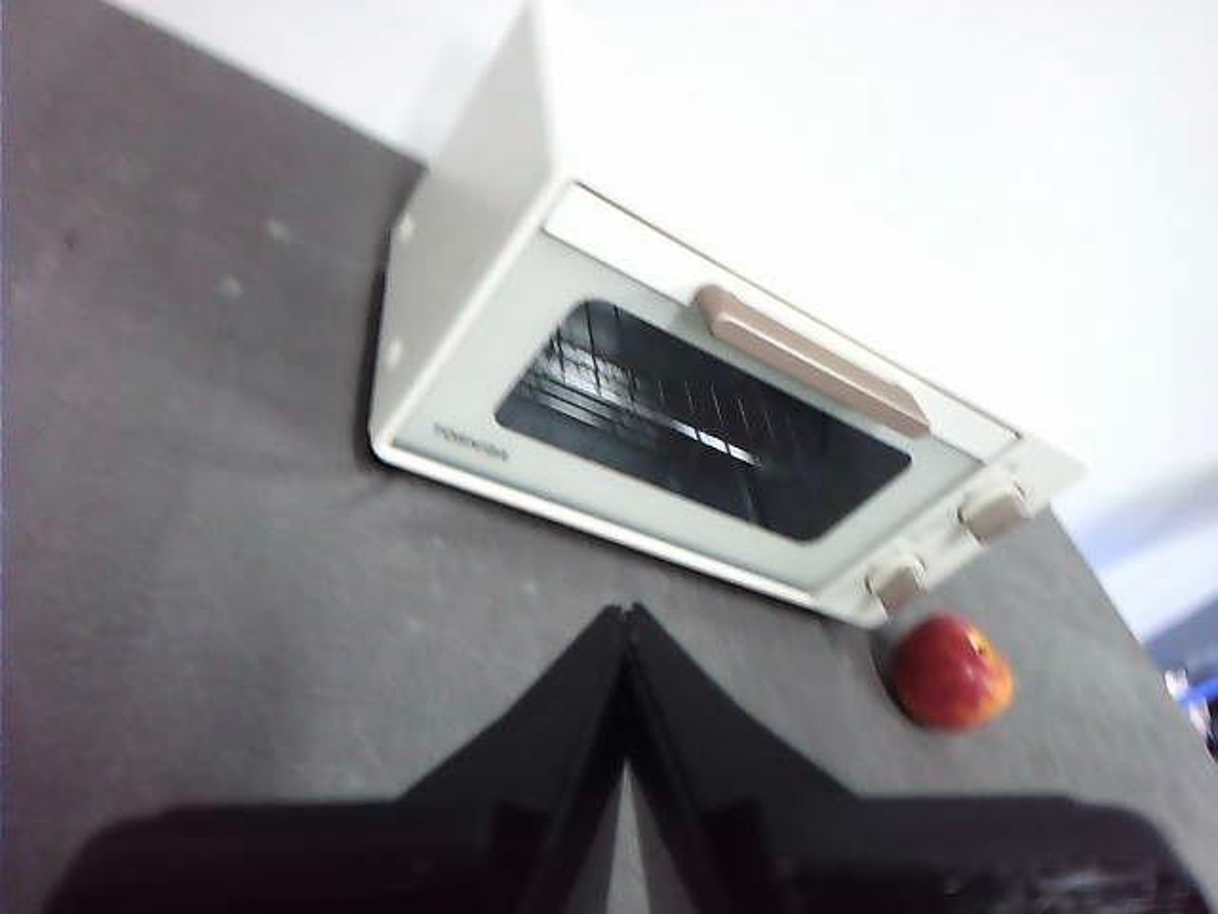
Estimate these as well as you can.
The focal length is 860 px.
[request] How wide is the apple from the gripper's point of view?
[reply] The apple is approximately 0.070 meters in width.
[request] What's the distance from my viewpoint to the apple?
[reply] Along the camera's viewing axis, the apple is 0.566 meters out.
